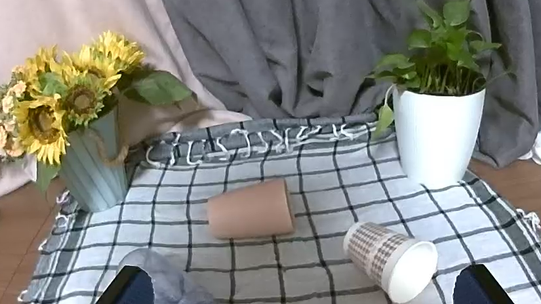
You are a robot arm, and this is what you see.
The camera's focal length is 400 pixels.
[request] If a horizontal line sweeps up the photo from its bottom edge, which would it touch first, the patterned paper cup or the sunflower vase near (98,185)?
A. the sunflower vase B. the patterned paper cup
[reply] B. the patterned paper cup
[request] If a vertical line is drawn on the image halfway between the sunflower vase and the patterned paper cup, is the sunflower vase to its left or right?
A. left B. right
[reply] A. left
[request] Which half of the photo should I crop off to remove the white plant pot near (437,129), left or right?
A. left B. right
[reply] B. right
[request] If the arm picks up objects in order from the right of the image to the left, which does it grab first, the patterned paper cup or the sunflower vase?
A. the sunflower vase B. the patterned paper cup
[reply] B. the patterned paper cup
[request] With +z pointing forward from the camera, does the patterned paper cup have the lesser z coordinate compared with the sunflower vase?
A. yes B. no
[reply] A. yes
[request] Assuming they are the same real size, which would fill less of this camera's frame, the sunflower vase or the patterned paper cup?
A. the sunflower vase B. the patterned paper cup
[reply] A. the sunflower vase
